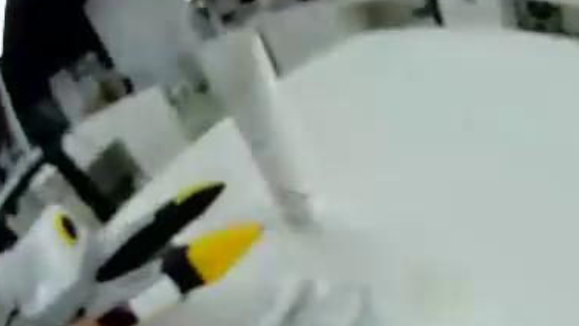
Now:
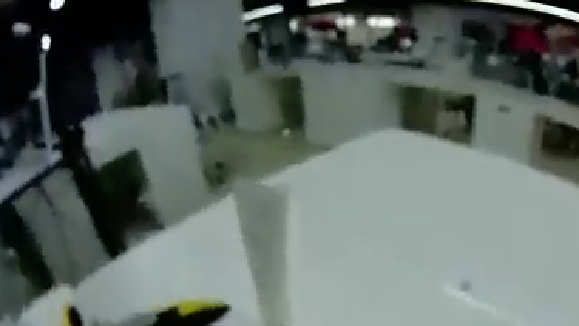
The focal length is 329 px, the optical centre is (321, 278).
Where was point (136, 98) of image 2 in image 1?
[104, 101]
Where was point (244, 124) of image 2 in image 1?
[221, 91]
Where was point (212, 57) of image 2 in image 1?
[168, 41]
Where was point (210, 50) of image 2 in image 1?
[164, 35]
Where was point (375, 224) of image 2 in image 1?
[356, 152]
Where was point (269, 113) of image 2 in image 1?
hidden
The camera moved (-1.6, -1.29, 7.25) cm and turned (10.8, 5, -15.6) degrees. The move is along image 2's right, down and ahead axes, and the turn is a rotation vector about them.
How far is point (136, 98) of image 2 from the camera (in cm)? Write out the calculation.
Match in image 1: (104, 101)
Lens distortion: too large to triangulate
Depth by eye ≈ 356.6 cm
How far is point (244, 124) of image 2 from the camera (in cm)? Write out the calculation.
Match in image 1: (221, 91)
Lens distortion: too large to triangulate
Depth by eye ≈ 327.1 cm
